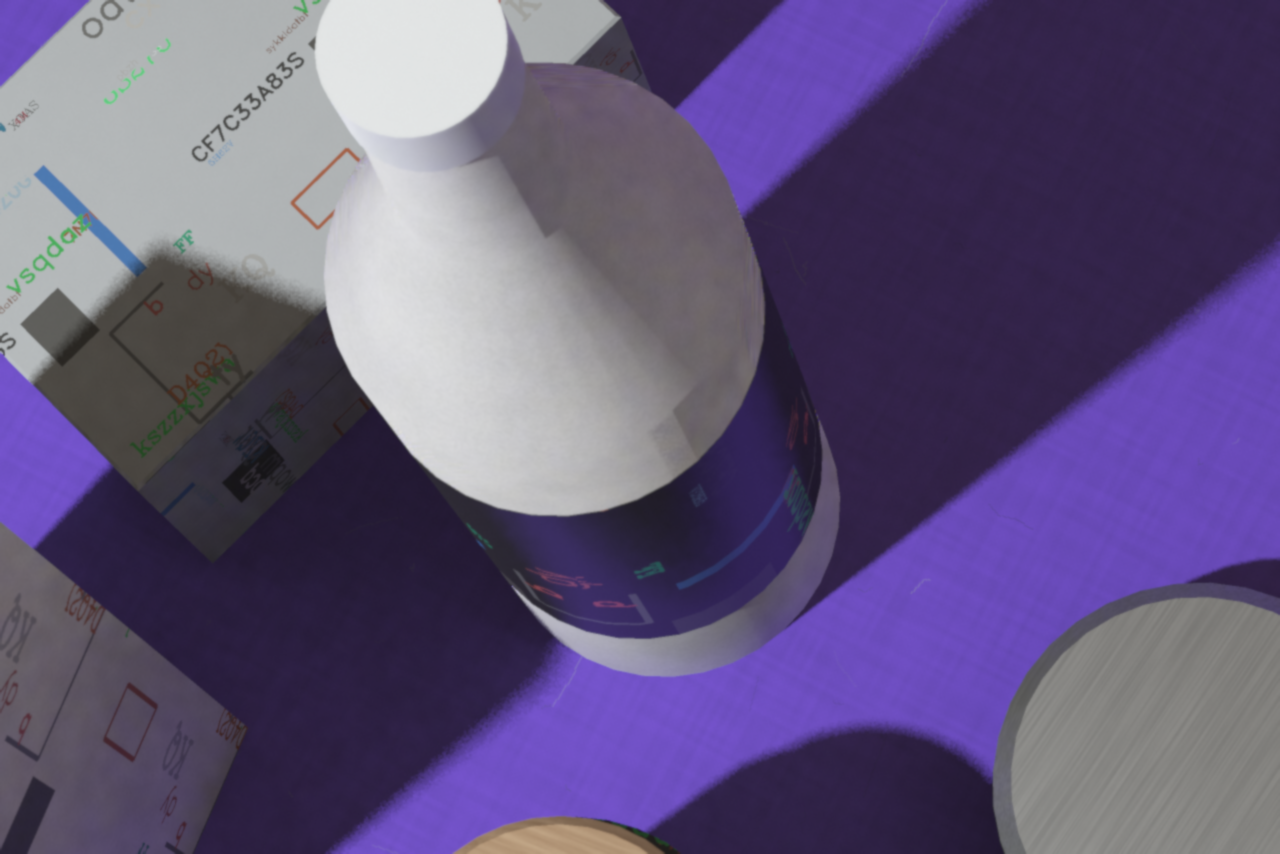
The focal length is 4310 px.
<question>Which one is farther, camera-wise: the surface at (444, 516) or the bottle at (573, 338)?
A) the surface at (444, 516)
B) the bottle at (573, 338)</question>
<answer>A)</answer>
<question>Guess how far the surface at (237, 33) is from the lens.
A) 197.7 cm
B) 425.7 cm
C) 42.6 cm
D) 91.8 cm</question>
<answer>D)</answer>
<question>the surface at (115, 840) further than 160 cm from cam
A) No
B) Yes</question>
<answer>A)</answer>
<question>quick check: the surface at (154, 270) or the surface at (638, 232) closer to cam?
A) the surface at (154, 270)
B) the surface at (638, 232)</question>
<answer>B)</answer>
